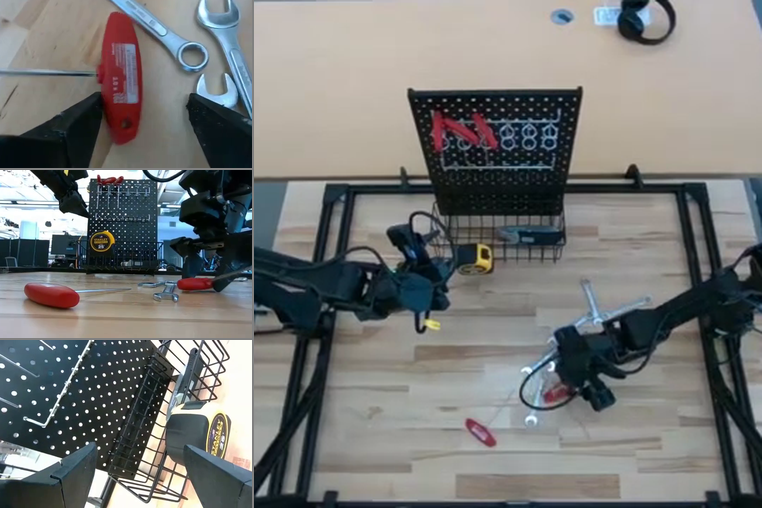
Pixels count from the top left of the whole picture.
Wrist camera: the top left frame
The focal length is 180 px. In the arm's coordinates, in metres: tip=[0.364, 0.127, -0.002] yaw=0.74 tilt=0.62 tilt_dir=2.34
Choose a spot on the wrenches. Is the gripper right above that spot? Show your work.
Wrenches: at (143, 18)
Going straight down, the gripper lands at: (145, 101)
Error right in the image: about 0.000 m
Error up in the image: about 0.056 m
Image right, in the arm's axes = (cos(yaw), sin(yaw)) = (cos(0.74), sin(0.74)) = (0.738, 0.674)
Image up, in the arm's axes = (-sin(yaw), cos(yaw)) = (-0.674, 0.738)
Move = error right * image right + error up * image up = 0.000 * (0.738, 0.674) + 0.056 * (-0.674, 0.738) = (-0.038, 0.041) m
Goal = tip + move = (0.364, 0.127) + (-0.038, 0.041) = (0.326, 0.168) m
Distance to move = sqrt((-0.038)^2 + 0.041^2) = 0.056 m
Lined up (within 0.02 m)? 0.056 >= 0.02, so no
